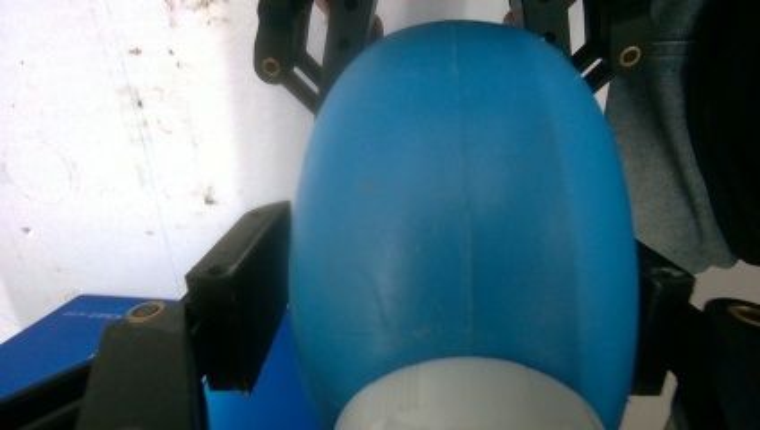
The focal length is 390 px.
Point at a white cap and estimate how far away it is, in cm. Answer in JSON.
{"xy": [466, 398], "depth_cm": 5.3}
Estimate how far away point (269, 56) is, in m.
0.10
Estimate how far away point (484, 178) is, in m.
0.06
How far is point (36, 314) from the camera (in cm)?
32.4
